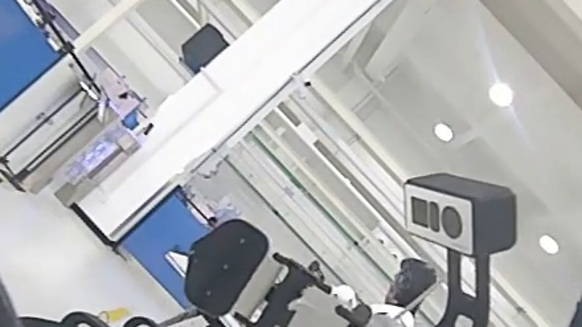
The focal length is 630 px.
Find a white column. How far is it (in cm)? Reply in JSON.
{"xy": [289, 43], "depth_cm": 435.6}
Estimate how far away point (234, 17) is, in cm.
618.1
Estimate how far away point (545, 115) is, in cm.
504.7
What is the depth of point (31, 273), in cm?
345.0
